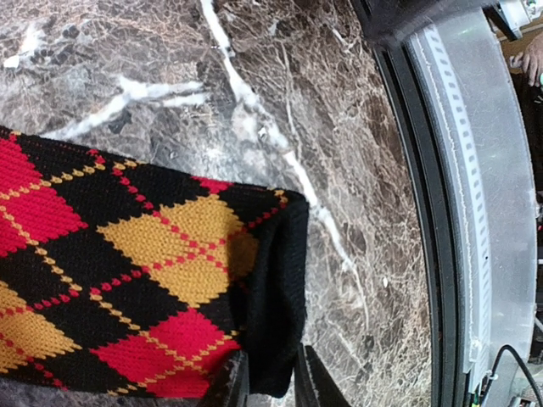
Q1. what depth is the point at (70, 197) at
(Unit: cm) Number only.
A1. 6.9

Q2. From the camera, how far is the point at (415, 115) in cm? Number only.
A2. 16.5

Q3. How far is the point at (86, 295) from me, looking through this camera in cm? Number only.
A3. 6.8

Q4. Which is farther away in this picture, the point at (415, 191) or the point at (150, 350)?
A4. point at (415, 191)

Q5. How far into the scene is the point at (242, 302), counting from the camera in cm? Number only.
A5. 9.1

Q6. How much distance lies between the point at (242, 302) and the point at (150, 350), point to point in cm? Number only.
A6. 3.3

